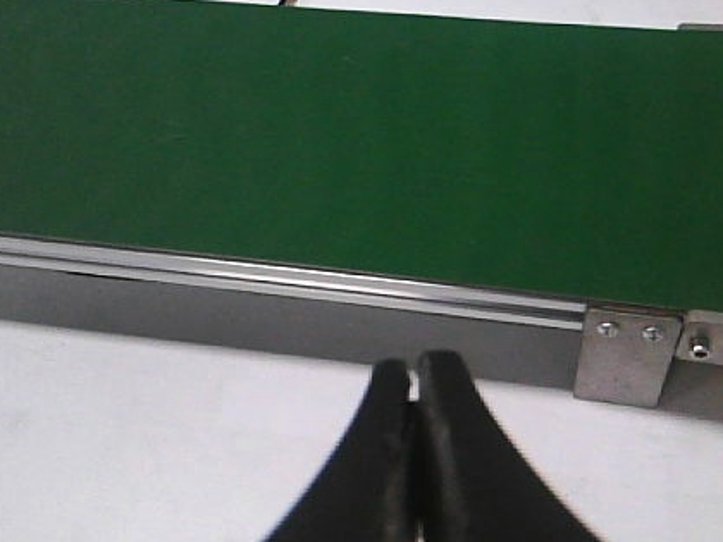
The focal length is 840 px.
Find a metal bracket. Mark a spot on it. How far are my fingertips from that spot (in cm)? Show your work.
Where the fingertips would meet: at (425, 424), depth ~ 11.7 cm
Metal bracket: at (627, 351), depth ~ 31.1 cm
Ahead = object depth - fingertip depth = 31.1 - 11.7 = 19.4 cm
Right of the fingertips ~ 7.5 cm
Down from the fingertips ~ 2.6 cm
Straight-line distance = sqrt(ahead**2 + right**2 + down**2) = sqrt(19.4**2 + 7.5**2 + 2.6**2) = 21.0 cm
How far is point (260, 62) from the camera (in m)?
0.39
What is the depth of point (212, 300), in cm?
34.2
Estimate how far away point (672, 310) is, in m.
0.29
